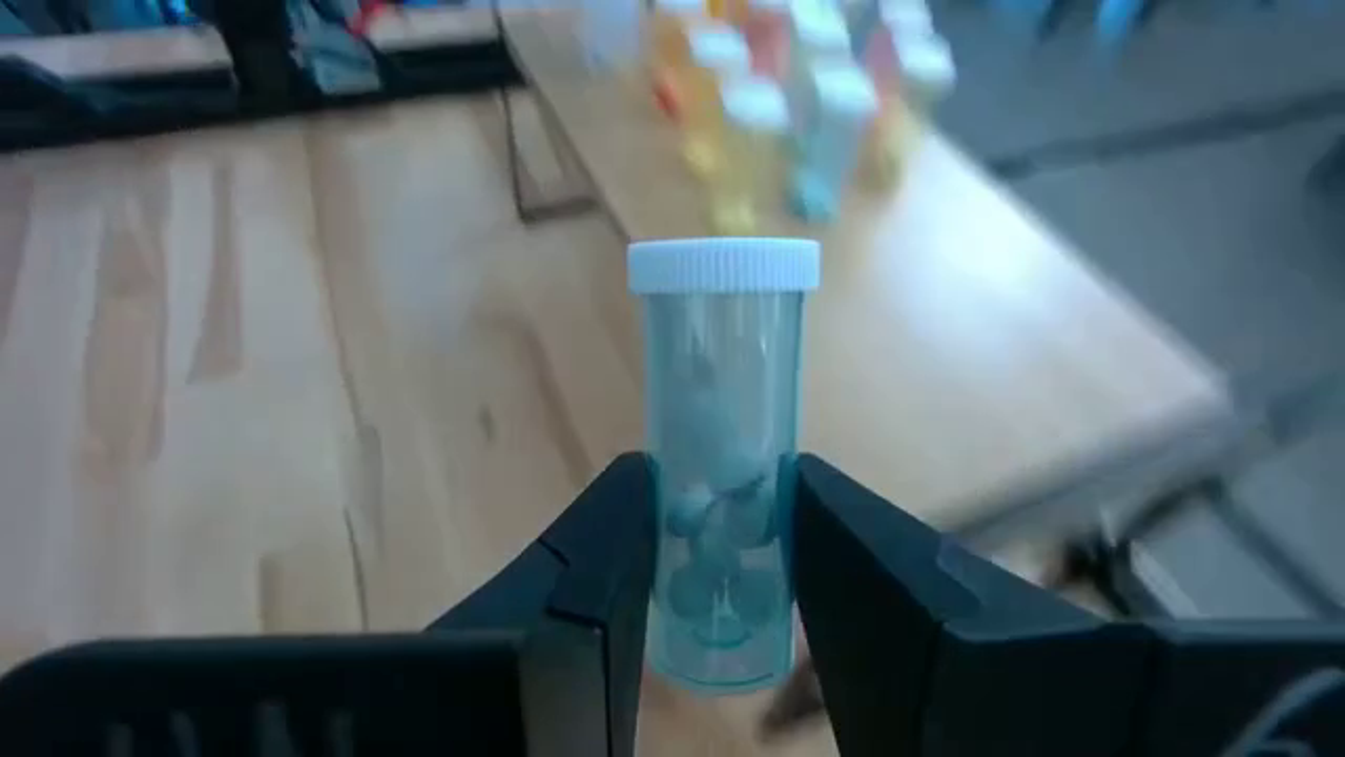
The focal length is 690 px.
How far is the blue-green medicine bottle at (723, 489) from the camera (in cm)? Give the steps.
Real size ~ 6.1 cm
Edges: (723, 238), (723, 690)
Size in the image = 690 - 238 = 452 px
Depth = focal length * real size / size in the image = 690 * 6.1 / 452 = 9.3 cm
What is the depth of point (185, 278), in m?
0.46
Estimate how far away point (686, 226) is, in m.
0.31
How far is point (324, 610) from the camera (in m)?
0.33
